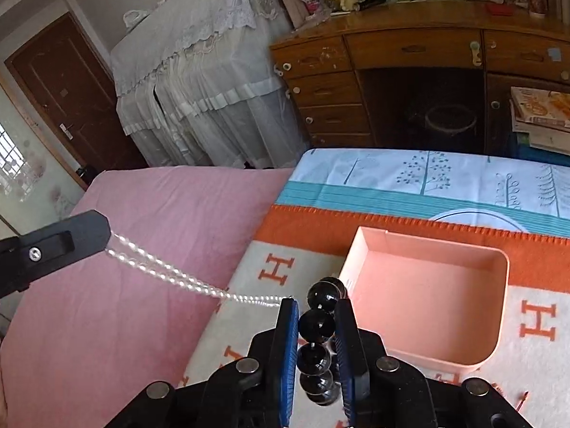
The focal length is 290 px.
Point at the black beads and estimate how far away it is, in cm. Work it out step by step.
Location: (317, 325)
Opposite edges: (315, 343), (318, 309)
Size in the image = sqrt((318 - 315)^2 + (343 - 309)^2) = 34 px
Physical size ≈ 1.5 cm
Distance = focal length * physical size / size in the image = 290 * 1.5 / 34 = 12.8 cm
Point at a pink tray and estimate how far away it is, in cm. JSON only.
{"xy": [498, 316], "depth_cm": 23.6}
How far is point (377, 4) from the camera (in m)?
1.059
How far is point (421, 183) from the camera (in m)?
0.420
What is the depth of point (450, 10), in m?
0.777
